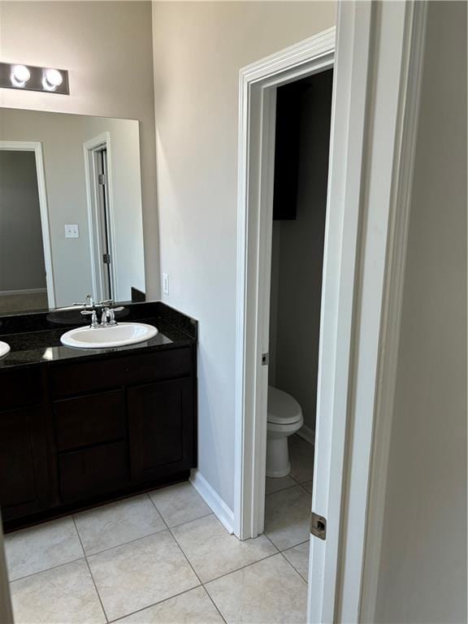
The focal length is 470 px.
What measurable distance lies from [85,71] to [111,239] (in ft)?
2.87

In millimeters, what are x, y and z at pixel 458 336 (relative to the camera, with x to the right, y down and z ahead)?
(392, 43, 812)

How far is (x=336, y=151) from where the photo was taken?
28.2 inches

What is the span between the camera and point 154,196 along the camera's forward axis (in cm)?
270

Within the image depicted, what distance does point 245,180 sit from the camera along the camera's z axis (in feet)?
6.10

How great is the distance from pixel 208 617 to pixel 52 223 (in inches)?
79.9

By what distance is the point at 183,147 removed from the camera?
233cm

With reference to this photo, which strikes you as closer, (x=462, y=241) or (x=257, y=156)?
(x=462, y=241)

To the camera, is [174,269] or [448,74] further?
[174,269]

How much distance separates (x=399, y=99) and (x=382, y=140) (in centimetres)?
5

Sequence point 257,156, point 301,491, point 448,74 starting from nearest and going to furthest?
point 448,74 → point 257,156 → point 301,491

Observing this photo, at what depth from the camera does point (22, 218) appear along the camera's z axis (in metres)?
2.43

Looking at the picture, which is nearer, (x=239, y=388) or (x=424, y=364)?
(x=424, y=364)

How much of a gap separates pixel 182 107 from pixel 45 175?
0.82 metres

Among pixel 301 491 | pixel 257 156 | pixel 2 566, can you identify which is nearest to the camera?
pixel 2 566

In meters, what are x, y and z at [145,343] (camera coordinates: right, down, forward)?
(-0.45, 0.16, 2.37)

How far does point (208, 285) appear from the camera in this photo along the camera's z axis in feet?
7.41

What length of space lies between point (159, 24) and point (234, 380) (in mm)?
1861

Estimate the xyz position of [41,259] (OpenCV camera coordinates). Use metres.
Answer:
(-1.05, -0.28, 2.53)

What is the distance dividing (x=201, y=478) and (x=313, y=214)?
1699mm

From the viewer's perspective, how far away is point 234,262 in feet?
6.63

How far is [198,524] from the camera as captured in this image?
2316 millimetres

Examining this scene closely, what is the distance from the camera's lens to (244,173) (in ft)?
6.12
